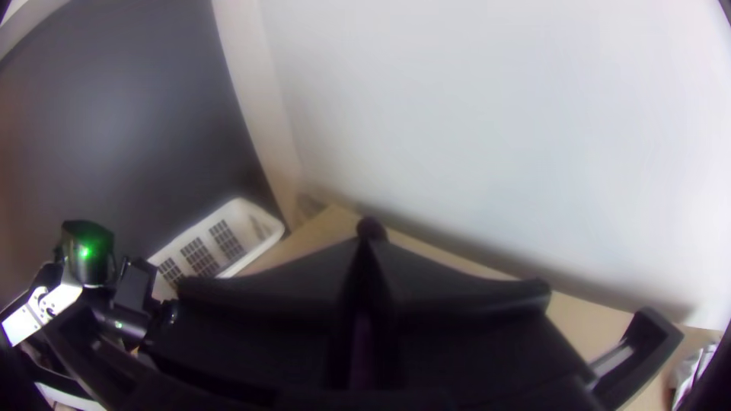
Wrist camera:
Which one is more in the foreground, pixel (505, 242) or pixel (427, 219)? Pixel (505, 242).
Estimate depth: pixel (442, 30). Report lengths in centimeters. 41.2 centimetres.
Tell me the distance from the viewpoint to pixel (306, 182). Report lengths in centimeters. 111.9 centimetres.
Along the camera's optical axis, how much farther is pixel (215, 170) than pixel (282, 262) in centimeters? 76.8 centimetres.
30 centimetres — is pixel (408, 61) closer than that to the camera? Write 1 for yes and 0 for no. 0
